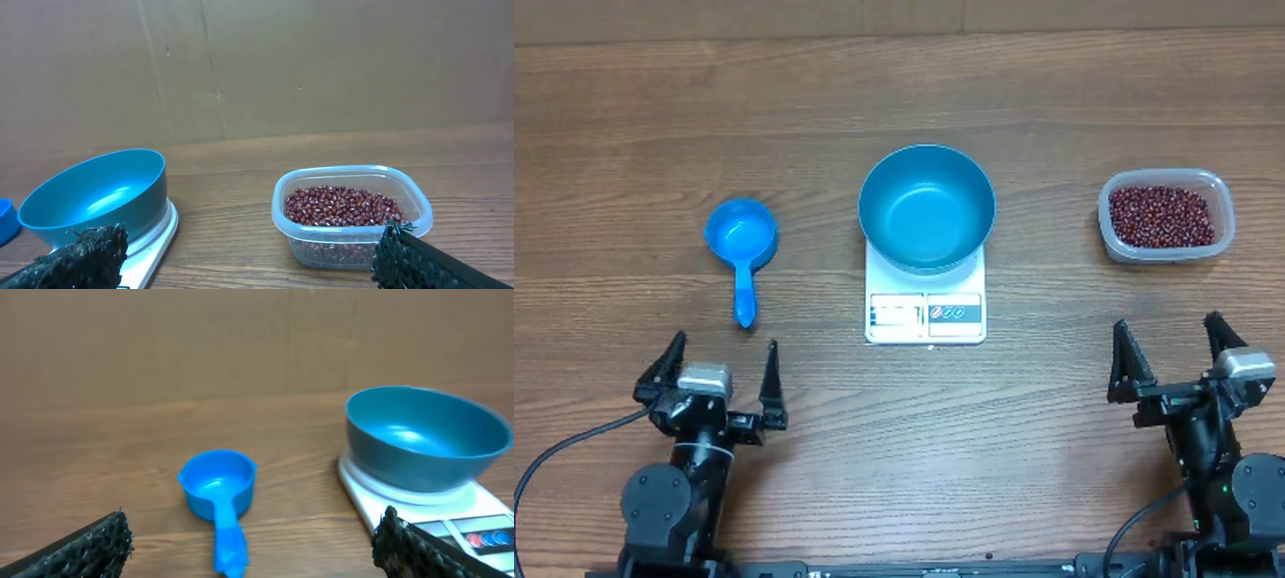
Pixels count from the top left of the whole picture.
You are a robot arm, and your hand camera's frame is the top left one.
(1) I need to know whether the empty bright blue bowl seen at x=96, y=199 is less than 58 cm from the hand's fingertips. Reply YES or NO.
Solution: YES
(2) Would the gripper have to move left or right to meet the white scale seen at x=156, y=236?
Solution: I'm going with left.
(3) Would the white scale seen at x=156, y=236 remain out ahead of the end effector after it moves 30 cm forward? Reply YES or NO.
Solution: NO
